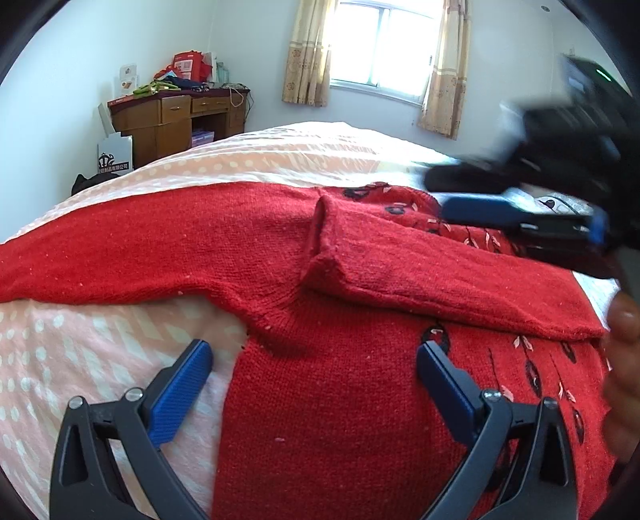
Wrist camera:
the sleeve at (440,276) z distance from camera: 14.0 centimeters.
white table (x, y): Not found.
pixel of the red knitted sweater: (328,400)
